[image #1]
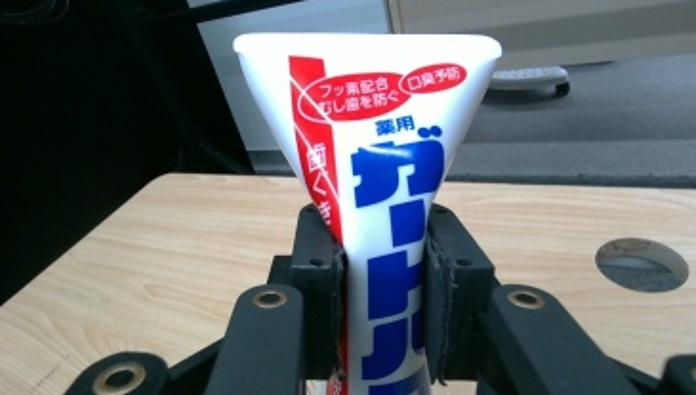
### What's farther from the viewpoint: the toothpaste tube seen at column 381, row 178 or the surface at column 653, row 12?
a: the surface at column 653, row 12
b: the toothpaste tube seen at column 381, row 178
a

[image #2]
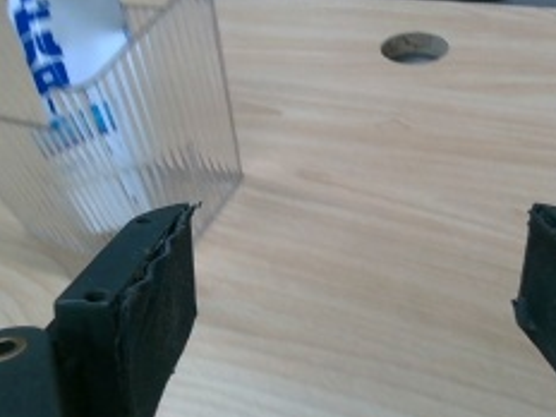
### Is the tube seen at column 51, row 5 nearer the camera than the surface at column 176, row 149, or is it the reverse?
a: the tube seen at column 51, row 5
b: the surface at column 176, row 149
a

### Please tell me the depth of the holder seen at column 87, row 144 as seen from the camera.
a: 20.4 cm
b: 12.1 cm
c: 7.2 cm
a

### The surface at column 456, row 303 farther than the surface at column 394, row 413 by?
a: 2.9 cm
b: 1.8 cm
a

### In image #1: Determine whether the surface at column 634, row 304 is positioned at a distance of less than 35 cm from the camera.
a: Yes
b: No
a

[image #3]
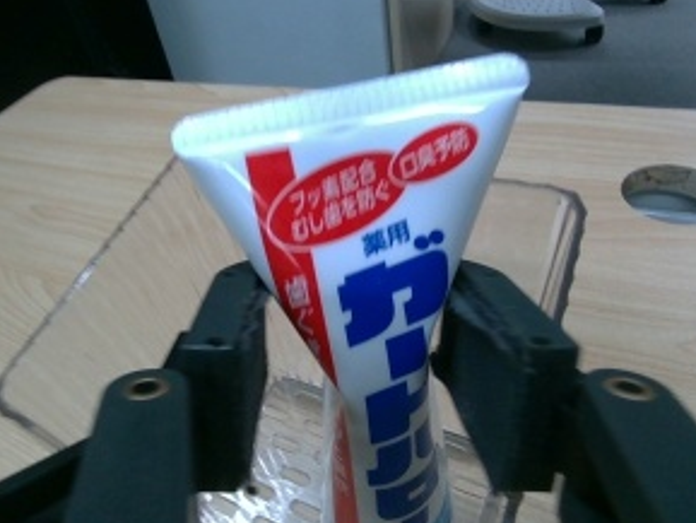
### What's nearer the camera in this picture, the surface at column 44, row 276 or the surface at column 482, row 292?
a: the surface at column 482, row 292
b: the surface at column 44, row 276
a

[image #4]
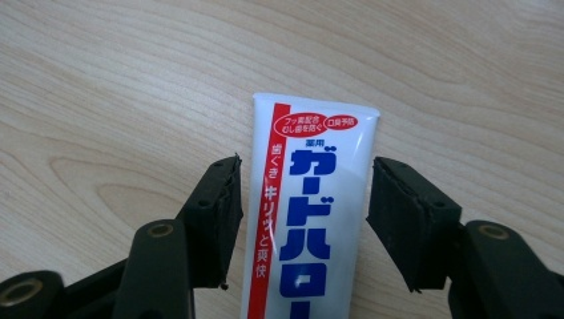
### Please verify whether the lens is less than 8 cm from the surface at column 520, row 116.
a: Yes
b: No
b

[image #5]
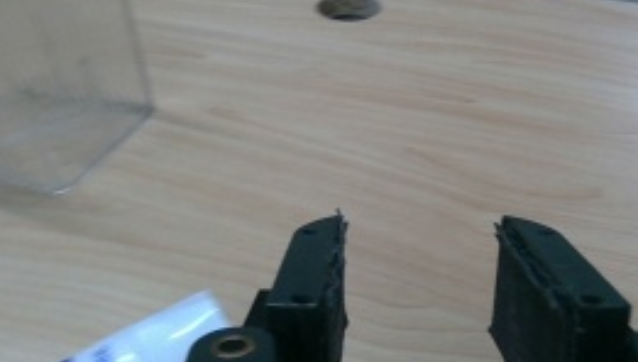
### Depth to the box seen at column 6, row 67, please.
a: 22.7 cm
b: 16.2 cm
a

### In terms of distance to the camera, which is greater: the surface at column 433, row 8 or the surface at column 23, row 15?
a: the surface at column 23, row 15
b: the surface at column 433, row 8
b

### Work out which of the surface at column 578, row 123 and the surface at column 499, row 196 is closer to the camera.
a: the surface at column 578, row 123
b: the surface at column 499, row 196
b

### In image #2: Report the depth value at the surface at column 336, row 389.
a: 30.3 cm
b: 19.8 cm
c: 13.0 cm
b

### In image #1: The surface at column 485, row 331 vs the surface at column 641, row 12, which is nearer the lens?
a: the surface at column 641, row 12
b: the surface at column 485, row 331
b

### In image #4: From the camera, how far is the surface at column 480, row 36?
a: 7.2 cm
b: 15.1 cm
b

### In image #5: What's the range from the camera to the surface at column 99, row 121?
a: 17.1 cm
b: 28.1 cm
b

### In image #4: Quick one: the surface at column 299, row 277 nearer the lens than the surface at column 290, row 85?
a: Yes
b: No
a

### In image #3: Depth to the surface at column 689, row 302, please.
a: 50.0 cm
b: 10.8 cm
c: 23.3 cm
c

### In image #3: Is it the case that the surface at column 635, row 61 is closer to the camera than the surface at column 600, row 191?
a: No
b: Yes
a

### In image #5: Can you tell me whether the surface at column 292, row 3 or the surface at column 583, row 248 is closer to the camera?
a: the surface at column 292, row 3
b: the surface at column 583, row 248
b

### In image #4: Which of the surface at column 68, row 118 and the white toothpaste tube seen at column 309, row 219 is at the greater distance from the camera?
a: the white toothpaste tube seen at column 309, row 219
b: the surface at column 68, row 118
b

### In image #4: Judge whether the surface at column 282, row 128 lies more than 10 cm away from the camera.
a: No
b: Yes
b

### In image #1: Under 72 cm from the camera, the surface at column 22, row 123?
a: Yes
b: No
b

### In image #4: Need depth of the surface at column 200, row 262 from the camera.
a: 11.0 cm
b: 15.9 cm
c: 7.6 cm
c

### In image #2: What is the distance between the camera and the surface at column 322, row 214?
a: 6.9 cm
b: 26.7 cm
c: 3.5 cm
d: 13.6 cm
b

